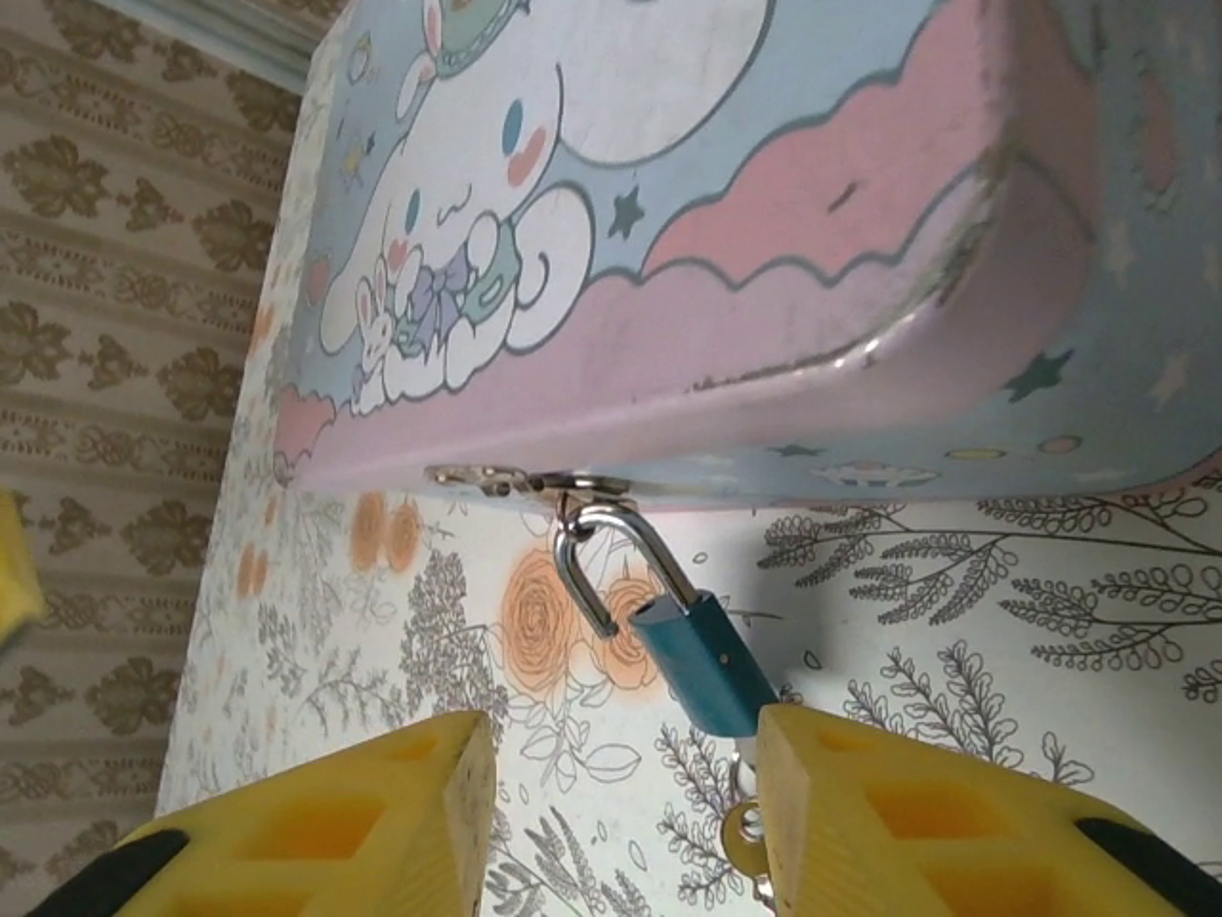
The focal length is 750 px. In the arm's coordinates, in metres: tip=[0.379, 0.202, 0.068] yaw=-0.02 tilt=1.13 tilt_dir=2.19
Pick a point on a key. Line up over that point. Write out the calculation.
Key: pixel (741, 835)
Spot straight below the gripper: (876, 739)
Gap right in the image ≈ -0.031 m
Gap up in the image ≈ -0.017 m
Image right, in the arm's axes = (cos(yaw), sin(yaw)) = (cos(-0.02), sin(-0.02)) = (1.000, -0.020)
Image up, in the arm's axes = (-sin(yaw), cos(yaw)) = (0.020, 1.000)
Move = gap right · image right + gap up · image up = -0.031 · (1.000, -0.020) + (-0.017) · (0.020, 1.000) = (-0.031, -0.016) m
Goal = tip + move = (0.379, 0.202) + (-0.031, -0.016) = (0.348, 0.186) m
Distance to move = √((-0.031)² + (-0.016)²) = 0.035 m
Lined up to begin with (within 0.02 m)? 0.035 ≥ 0.02, so no
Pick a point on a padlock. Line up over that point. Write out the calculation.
Padlock: pixel (703, 660)
Spot straight below the gripper: (876, 739)
Gap right in the image ≈ -0.014 m
Gap up in the image ≈ 0.013 m
Image right, in the arm's axes = (cos(yaw), sin(yaw)) = (cos(-0.02), sin(-0.02)) = (1.000, -0.020)
Image up, in the arm's axes = (-sin(yaw), cos(yaw)) = (0.020, 1.000)
Move = gap right · image right + gap up · image up = -0.014 · (1.000, -0.020) + 0.013 · (0.020, 1.000) = (-0.014, 0.013) m
Goal = tip + move = (0.379, 0.202) + (-0.014, 0.013) = (0.365, 0.215) m
Distance to move = √((-0.014)² + 0.013²) = 0.019 m
Lined up to begin with (within 0.02 m)? 0.019 < 0.02, so yes
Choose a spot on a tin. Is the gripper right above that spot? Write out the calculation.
Tin: pixel (764, 287)
Spot straight below the gripper: (876, 739)
Gap right in the image ≈ 0.045 m, after correcting for the viewing angle (in raw pixels, the point is left of the landing spot)
Gap up in the image ≈ 0.034 m
Image right, in the arm's axes = (cos(yaw), sin(yaw)) = (cos(-0.02), sin(-0.02)) = (1.000, -0.020)
Image up, in the arm's axes = (-sin(yaw), cos(yaw)) = (0.020, 1.000)
Move = gap right · image right + gap up · image up = 0.045 · (1.000, -0.020) + 0.034 · (0.020, 1.000) = (0.046, 0.033) m
Goal = tip + move = (0.379, 0.202) + (0.046, 0.033) = (0.425, 0.235) m
Distance to move = √(0.046² + 0.033²) = 0.057 m
Lined up (within 0.02 m)? 0.057 ≥ 0.02, so no
